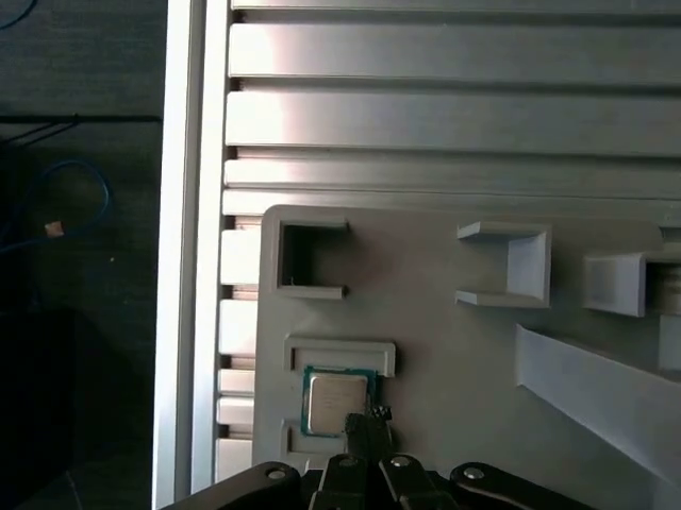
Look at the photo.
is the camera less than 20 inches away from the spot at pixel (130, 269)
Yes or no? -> No
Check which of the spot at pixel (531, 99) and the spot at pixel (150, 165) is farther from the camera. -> I'd go with the spot at pixel (150, 165).
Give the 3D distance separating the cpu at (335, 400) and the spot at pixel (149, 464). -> 44.2 inches
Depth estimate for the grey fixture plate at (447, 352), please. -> Estimated at 9.0 inches.
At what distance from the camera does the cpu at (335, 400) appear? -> I'd estimate 8.5 inches.
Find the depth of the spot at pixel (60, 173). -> It's about 44.5 inches away.
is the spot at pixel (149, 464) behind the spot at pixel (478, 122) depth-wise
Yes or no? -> Yes
